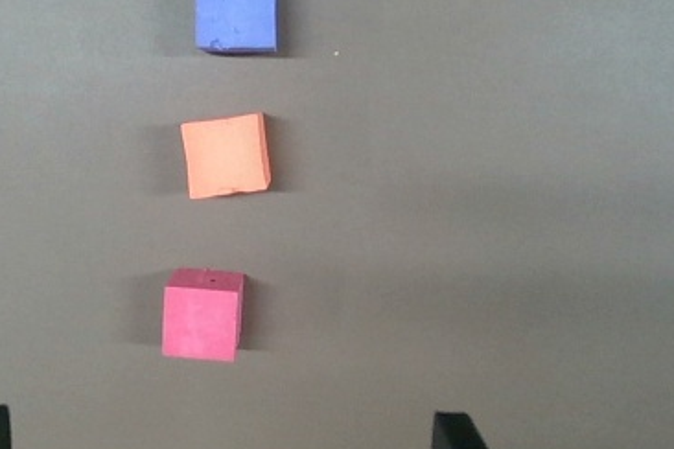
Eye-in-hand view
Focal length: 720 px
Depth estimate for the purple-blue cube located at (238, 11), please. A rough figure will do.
546 millimeters
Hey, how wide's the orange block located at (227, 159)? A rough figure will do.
66 millimeters
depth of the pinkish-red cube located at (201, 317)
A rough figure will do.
578 millimeters
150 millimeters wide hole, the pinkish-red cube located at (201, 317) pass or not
yep
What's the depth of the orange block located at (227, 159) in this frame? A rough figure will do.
558 millimeters
